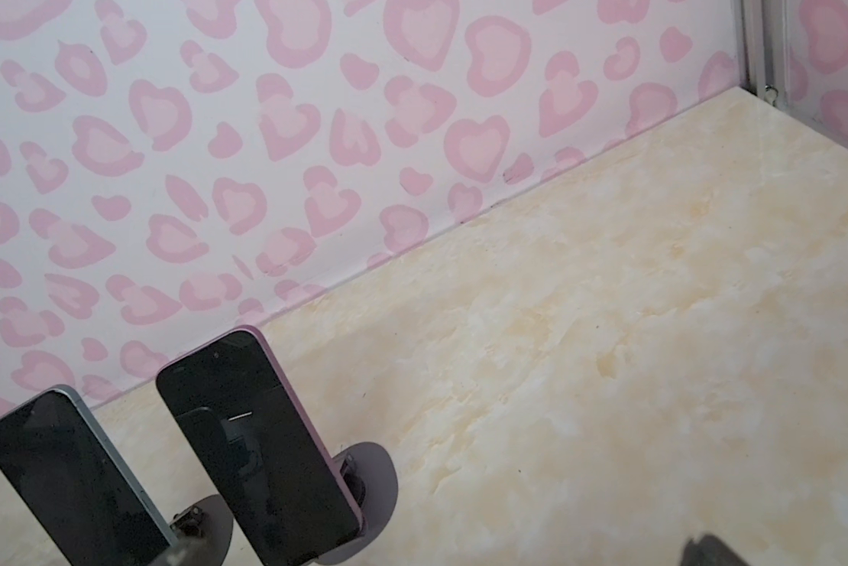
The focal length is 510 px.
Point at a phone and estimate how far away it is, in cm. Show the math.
Position in the image: (224, 388)
Edges: (201, 348), (319, 554)
Span in pixels = sqrt((319 - 201)^2 + (554 - 348)^2) = 237 px
Actual span: about 14.4 cm
Distance from the camera = focal length * actual span / span in pixels = 510 * 14.4 / 237 = 31.0 cm
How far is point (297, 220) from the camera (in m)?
0.585
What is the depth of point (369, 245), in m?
0.612
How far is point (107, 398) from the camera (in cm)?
69.1
